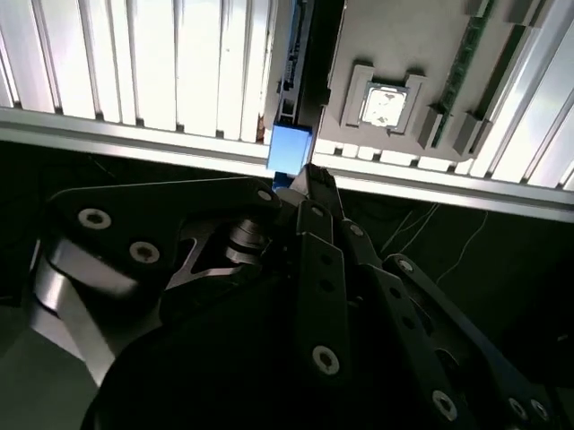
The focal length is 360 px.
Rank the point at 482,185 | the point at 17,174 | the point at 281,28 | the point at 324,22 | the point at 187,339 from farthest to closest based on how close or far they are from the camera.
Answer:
the point at 17,174 > the point at 482,185 > the point at 281,28 > the point at 324,22 > the point at 187,339

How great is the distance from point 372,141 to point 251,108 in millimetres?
121

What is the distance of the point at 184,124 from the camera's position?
35.3 centimetres

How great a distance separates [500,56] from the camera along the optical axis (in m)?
0.30

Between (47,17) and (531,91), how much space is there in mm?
434

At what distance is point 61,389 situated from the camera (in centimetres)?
144.5

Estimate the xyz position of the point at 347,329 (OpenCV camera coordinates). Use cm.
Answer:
(1.3, 2.5, 7.5)

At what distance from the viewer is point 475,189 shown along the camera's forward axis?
381 mm

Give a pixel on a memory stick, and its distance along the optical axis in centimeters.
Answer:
[462,63], 28.8 centimeters

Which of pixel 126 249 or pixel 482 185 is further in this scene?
pixel 482 185

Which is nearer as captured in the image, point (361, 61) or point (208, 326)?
point (208, 326)

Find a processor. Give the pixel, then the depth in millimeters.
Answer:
(387,103), 312 millimeters

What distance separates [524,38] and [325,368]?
332 mm

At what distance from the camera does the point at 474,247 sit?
1489mm

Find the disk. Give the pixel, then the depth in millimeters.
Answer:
(290, 148), 189 millimeters

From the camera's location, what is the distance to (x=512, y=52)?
29.0cm

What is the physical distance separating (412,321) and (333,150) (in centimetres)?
28.6

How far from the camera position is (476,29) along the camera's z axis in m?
0.27

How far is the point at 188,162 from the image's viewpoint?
370mm

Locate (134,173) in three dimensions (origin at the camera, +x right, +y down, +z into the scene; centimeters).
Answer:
(-56.4, -14.9, 131.2)

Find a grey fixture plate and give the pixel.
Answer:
(404, 36)
